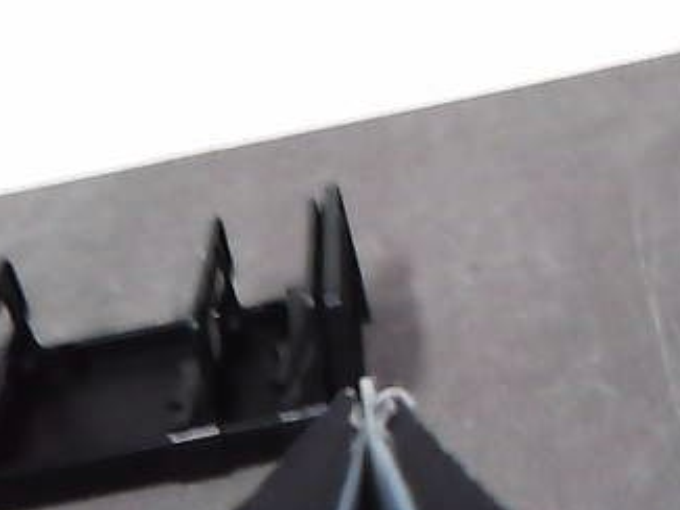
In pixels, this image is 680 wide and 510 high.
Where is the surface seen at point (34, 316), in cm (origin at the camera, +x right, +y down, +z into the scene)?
(-19.2, 3.9, 60.4)

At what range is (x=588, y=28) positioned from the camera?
753 mm

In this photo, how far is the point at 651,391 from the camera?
1.344 ft

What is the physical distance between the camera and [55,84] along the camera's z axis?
772 mm

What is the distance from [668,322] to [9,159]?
1.876ft

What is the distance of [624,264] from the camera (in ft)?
1.657

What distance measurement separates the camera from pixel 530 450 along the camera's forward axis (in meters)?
0.396

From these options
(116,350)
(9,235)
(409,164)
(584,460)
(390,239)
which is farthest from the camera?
(9,235)

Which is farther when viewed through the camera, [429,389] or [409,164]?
[409,164]

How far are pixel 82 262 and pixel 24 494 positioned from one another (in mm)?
253

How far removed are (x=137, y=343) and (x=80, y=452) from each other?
3.09 inches

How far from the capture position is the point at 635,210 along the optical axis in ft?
1.815

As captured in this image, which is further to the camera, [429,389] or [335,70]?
[335,70]

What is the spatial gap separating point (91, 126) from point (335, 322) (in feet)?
1.535

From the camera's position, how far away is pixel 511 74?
0.772 meters

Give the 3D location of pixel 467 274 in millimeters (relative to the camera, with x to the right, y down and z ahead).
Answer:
(72, 11, 531)

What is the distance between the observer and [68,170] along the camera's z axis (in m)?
0.811

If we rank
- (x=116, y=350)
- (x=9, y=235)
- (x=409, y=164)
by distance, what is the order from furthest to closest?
1. (x=9, y=235)
2. (x=409, y=164)
3. (x=116, y=350)

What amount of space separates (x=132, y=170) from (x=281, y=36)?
17.1 cm

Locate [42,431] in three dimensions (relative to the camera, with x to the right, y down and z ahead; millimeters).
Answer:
(-146, 87, 475)

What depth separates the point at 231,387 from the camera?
46.7 cm

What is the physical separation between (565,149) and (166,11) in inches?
12.99
